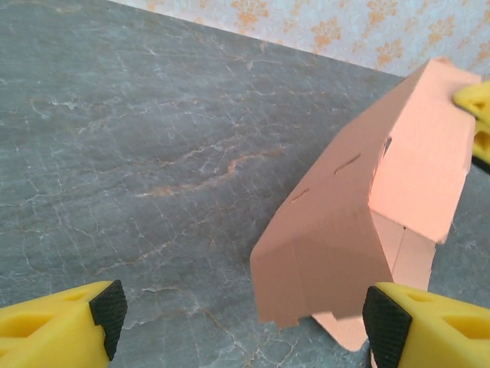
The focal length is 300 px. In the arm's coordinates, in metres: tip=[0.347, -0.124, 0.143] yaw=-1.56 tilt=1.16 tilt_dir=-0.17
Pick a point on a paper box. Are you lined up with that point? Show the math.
Paper box: pixel (363, 222)
Where the gripper would land if lowered straight down: (169, 361)
Gap right in the picture ~ 0.050 m
Gap up in the picture ~ 0.034 m
Picture right, in the arm's axes = (cos(yaw), sin(yaw)) = (cos(-1.56), sin(-1.56)) = (0.011, -1.000)
Picture up, in the arm's axes = (-sin(yaw), cos(yaw)) = (1.000, 0.011)
Move = gap right * picture right + gap up * picture up = 0.050 * (0.011, -1.000) + 0.034 * (1.000, 0.011) = (0.035, -0.050) m
Target = tip + move = (0.347, -0.124) + (0.035, -0.050) = (0.382, -0.174) m
Length of the move = sqrt(0.035**2 + (-0.050)**2) = 0.061 m
Lined up (within 0.02 m)? 0.061 >= 0.02, so no
